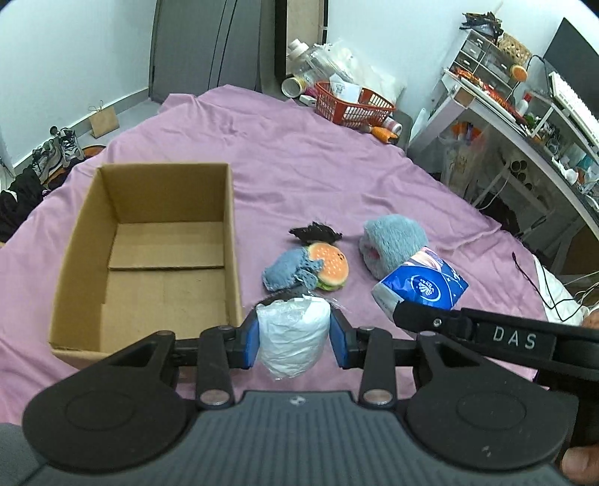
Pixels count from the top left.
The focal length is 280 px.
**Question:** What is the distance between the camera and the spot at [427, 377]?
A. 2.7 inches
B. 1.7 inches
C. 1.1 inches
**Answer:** A

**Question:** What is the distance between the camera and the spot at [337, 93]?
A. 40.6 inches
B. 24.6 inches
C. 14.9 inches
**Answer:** B

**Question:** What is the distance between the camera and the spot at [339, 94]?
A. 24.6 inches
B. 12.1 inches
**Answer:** A

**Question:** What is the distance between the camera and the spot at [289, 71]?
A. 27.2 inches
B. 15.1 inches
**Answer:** A

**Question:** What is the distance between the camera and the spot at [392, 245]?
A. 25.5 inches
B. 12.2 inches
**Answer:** B

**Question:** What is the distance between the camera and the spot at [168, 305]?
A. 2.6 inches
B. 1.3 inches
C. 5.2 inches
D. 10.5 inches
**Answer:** D

